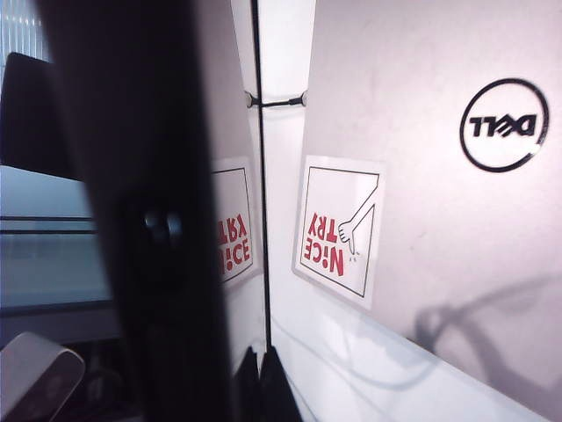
the camera and the point at (57, 317) less than 5 m apart?
Yes
Let me know the depth of the point at (27, 280). Use metres.
~2.89 m
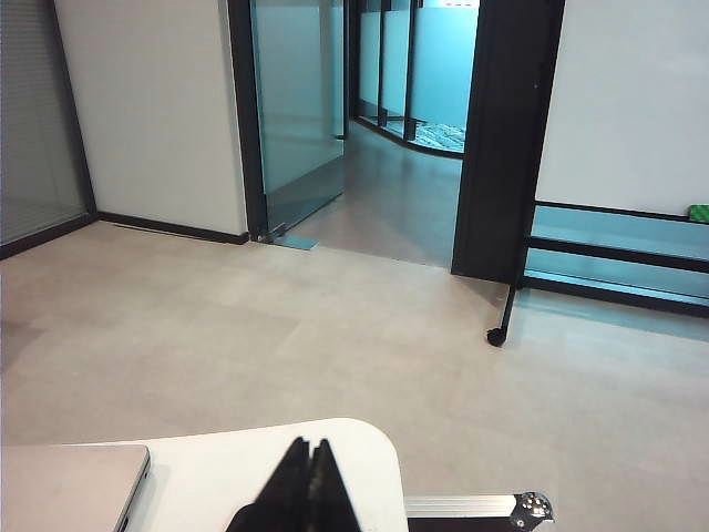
the camera and the point at (512, 47) less than 3.8 m apart?
Yes
Let me know the depth of the point at (326, 315). Use metres.
~1.98 m
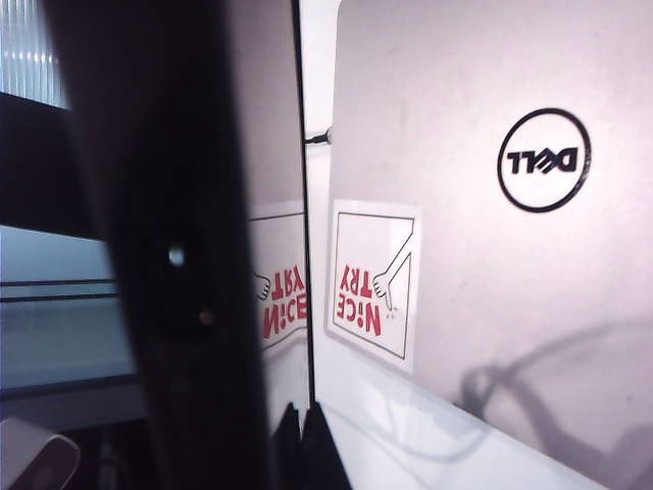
the camera and the point at (630, 464) less than 0.1 m apart?
No
Let me know the depth of the point at (403, 296). Use metres.
~0.25 m
